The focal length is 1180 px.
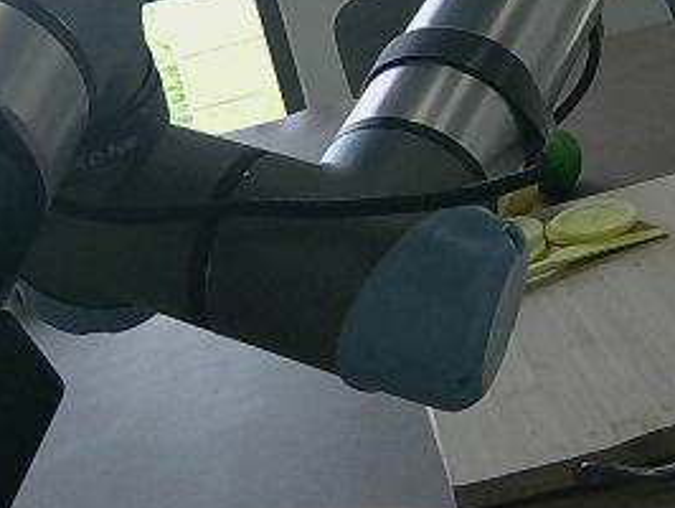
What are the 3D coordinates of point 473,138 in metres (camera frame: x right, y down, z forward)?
(0.049, -0.042, 0.427)

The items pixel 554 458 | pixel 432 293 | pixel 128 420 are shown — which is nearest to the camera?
pixel 432 293

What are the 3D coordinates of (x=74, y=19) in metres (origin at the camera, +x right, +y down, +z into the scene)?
(-0.083, -0.074, 0.368)

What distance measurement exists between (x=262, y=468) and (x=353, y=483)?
0.207 ft

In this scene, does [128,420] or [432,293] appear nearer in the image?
[432,293]

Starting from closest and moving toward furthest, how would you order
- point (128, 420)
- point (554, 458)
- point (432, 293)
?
point (432, 293) < point (554, 458) < point (128, 420)

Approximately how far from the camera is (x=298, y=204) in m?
0.390

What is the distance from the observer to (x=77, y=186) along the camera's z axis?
1.340 ft

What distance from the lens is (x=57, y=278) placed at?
427 mm

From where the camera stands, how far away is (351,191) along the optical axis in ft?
1.309

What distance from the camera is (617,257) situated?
2.562 feet

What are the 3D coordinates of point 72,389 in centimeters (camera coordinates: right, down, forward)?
(-18.7, 9.6, 83.4)

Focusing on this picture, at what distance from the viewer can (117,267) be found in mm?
412

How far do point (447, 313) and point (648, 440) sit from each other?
0.253 metres

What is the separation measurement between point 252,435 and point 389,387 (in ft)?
1.079

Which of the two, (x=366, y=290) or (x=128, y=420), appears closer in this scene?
(x=366, y=290)

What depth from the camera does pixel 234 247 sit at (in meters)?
0.395

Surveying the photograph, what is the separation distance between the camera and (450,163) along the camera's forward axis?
0.419m

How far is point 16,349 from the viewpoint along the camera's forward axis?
0.883ft

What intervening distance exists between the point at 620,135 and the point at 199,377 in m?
0.452

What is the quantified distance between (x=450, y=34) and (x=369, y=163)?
0.072 m

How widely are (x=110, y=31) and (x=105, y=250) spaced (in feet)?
0.256
